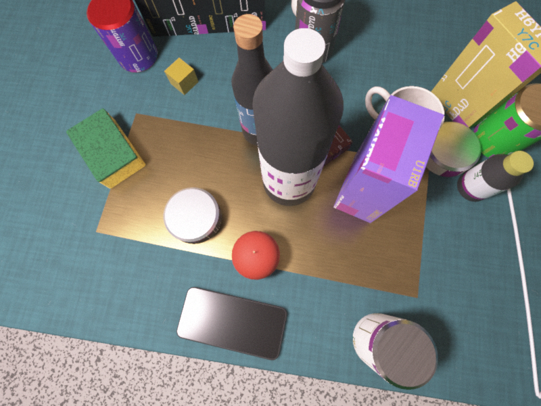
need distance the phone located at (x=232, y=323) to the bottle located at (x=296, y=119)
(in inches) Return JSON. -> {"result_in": 12.8}
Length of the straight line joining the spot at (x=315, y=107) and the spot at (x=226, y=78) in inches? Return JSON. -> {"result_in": 14.4}
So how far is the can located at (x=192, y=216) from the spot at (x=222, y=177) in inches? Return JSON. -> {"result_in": 3.5}
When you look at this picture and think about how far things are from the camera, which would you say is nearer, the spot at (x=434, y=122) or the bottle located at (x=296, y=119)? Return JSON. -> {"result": "bottle located at (x=296, y=119)"}
